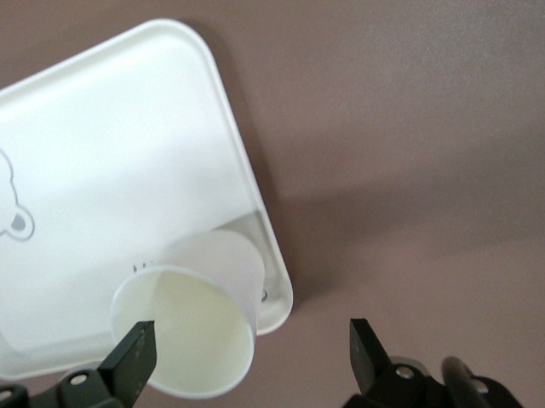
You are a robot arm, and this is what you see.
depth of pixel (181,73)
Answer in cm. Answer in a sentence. That's 21.0cm.
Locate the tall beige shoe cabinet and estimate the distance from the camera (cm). I don't see a tall beige shoe cabinet.
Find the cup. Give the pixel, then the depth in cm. (192,318), 19.8cm
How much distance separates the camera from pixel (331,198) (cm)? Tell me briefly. Approximately 22.3cm.
